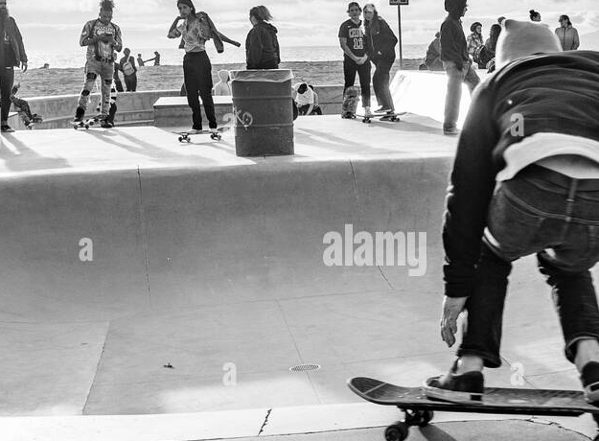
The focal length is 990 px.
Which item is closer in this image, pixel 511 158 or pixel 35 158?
pixel 511 158

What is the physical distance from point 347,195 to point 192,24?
16.2 feet

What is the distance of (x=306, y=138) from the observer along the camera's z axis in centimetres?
1364

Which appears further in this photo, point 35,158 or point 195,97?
point 195,97

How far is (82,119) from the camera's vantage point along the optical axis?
644 inches

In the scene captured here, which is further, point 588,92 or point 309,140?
point 309,140

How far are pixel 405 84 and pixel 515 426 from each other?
54.2ft

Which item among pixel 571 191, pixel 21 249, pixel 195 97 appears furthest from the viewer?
pixel 195 97

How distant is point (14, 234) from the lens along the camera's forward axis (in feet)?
30.7

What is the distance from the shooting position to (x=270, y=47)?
13.9 metres

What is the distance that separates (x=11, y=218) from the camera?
945cm

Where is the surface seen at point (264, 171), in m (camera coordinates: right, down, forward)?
(-0.36, -0.50, 10.31)

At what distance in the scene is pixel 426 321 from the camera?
26.9ft

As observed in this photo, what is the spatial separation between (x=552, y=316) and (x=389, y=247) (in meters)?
2.33

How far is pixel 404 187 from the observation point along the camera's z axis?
1020 cm

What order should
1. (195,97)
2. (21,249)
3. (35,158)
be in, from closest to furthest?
(21,249) → (35,158) → (195,97)

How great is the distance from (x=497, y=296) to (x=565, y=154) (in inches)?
26.8

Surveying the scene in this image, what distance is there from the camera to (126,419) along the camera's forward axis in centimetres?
389

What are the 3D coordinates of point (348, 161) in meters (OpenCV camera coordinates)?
(0.51, -0.61, 10.39)

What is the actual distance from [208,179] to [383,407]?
5934 mm

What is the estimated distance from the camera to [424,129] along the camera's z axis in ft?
48.5

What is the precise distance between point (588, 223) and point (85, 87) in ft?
43.7

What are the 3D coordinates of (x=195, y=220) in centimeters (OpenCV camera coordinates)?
(-101, 0, 995)
